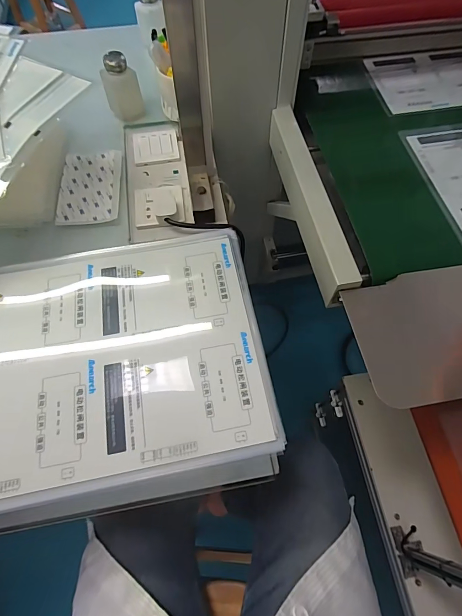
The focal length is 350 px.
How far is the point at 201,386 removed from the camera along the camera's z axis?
0.402m

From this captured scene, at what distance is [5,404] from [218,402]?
0.236 meters

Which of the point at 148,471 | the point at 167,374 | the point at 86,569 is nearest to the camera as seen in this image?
the point at 148,471

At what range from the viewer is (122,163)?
672 millimetres

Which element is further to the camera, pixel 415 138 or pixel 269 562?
pixel 415 138

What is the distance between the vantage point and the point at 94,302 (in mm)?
451

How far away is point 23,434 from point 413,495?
70.0 cm

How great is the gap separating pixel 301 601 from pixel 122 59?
34.71 inches

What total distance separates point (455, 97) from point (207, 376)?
82.0cm

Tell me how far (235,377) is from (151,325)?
12.4 cm

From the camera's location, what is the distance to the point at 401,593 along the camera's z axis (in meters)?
0.655

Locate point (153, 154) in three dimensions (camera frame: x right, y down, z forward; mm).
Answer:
(-153, -305, 692)

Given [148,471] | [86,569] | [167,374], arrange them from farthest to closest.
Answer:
1. [86,569]
2. [167,374]
3. [148,471]

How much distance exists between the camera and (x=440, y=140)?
2.263 feet

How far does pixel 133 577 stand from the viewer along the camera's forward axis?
1.413 feet

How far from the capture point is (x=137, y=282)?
0.459 metres

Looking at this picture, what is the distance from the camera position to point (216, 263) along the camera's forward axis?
1.555 feet

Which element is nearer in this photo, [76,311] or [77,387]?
[77,387]

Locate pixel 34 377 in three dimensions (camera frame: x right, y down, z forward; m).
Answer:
(-0.225, 0.080, 0.406)

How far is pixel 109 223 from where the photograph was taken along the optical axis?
607 mm

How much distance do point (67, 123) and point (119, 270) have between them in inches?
15.92

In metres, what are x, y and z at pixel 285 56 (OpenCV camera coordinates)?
(0.096, -0.445, 0.609)

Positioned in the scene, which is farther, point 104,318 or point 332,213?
point 332,213
